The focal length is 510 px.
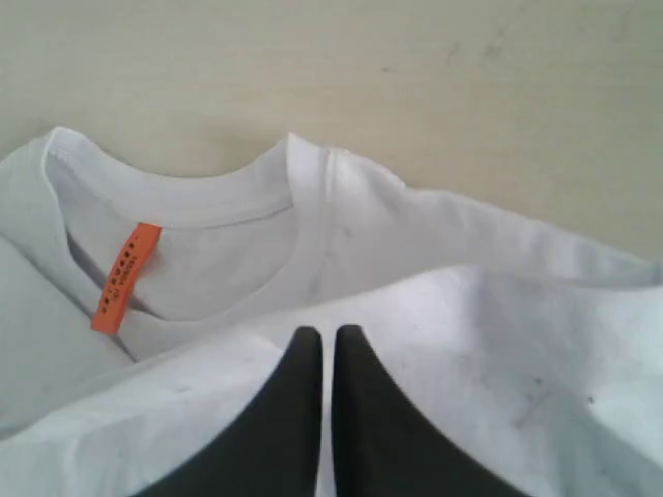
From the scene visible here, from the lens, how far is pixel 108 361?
0.842ft

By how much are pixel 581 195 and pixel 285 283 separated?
0.12 meters

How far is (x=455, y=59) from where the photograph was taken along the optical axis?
19.2cm

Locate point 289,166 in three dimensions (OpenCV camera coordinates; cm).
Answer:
(-1.6, -2.4, 19.8)

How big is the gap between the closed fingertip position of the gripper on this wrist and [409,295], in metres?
0.04

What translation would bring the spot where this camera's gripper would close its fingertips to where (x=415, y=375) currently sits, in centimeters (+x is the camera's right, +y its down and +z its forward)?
(3.1, 2.0, 6.1)

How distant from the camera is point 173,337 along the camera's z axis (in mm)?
232

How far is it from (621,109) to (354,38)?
0.340 feet

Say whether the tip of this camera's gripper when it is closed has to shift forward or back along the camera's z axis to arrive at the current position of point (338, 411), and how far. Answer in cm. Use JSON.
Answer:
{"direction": "back", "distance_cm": 2.5}

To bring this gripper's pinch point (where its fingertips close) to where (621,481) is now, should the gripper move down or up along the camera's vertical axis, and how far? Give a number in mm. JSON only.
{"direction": "down", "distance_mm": 43}

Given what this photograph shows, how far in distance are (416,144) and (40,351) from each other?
23.0 centimetres

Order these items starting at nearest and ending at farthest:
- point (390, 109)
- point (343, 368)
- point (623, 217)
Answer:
point (343, 368) → point (623, 217) → point (390, 109)

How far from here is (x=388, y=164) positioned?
20.1cm

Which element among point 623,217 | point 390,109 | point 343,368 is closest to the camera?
point 343,368

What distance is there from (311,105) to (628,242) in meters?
0.13

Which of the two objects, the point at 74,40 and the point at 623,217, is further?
the point at 74,40

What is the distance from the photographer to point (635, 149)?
164 millimetres

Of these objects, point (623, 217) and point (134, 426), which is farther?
point (134, 426)

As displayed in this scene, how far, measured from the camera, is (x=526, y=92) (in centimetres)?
18.0

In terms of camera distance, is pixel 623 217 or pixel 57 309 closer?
pixel 623 217

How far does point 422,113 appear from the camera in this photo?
0.20 meters

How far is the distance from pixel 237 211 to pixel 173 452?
0.11m

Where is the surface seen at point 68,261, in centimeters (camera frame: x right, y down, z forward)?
(-13.7, 1.8, 27.0)

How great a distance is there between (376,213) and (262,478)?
135 millimetres

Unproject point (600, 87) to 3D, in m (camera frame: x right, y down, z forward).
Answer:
(0.089, -0.046, 0.169)

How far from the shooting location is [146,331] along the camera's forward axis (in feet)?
0.80

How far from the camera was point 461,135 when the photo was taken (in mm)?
189
